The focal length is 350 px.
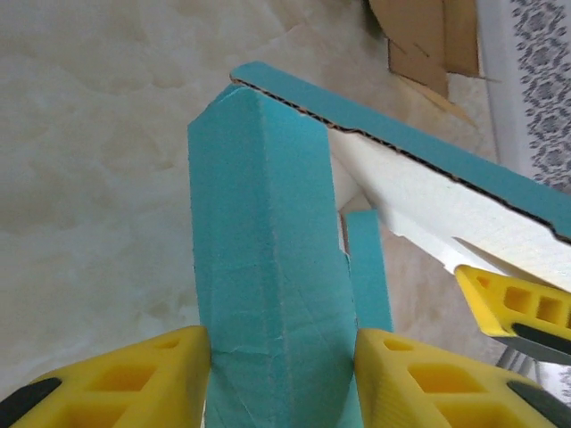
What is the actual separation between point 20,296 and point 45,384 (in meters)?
0.101

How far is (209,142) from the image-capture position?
98 millimetres

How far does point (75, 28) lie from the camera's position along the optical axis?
0.162 metres

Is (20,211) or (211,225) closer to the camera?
(211,225)

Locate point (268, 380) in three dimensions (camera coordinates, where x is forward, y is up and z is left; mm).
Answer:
(80, -37, 2)

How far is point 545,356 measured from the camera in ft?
0.543

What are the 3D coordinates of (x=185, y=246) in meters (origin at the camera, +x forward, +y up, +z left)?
(0.192, -0.016, 0.052)

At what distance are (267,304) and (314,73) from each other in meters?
0.243

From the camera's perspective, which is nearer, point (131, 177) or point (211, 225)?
point (211, 225)

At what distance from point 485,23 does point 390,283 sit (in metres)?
0.604

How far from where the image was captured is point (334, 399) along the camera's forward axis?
0.290ft

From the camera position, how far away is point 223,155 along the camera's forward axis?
0.094 meters

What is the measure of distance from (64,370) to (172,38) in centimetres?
18.4

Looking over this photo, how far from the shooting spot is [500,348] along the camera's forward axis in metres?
0.544

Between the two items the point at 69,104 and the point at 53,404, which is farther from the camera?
the point at 69,104

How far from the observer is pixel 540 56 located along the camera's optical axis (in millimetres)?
606

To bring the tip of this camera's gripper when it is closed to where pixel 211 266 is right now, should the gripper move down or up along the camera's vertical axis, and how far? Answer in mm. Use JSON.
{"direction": "up", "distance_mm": 21}

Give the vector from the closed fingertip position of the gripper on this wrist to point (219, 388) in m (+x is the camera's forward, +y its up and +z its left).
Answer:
(-0.004, -0.010, 0.016)

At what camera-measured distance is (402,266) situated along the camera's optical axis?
13.91 inches

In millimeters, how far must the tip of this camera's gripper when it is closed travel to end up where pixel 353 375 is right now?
21

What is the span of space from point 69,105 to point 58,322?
9.6 cm

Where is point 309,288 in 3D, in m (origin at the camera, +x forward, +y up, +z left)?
(0.088, -0.018, -0.007)

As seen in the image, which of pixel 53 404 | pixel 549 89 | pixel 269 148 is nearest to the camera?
pixel 53 404

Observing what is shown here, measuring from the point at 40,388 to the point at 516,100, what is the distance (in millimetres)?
789

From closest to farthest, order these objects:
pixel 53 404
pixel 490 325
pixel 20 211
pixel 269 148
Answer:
pixel 53 404
pixel 269 148
pixel 20 211
pixel 490 325

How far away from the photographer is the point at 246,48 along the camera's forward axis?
0.234 meters

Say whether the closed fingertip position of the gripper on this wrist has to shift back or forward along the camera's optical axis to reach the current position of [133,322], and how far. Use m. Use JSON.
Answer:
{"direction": "forward", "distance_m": 0.076}
